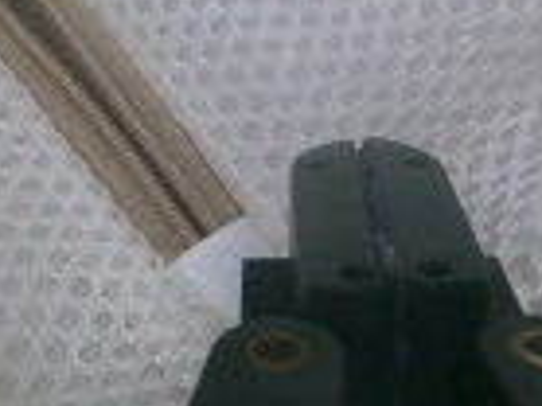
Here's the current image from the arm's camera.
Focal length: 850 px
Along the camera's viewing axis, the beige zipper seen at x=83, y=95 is 10.8 cm out.
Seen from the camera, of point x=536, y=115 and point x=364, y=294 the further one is point x=536, y=115.
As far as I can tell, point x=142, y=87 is 10.9 cm from the camera.
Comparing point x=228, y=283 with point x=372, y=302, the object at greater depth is point x=228, y=283.
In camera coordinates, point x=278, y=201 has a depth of 10.1 cm.
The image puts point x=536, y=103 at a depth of 11.2 cm.
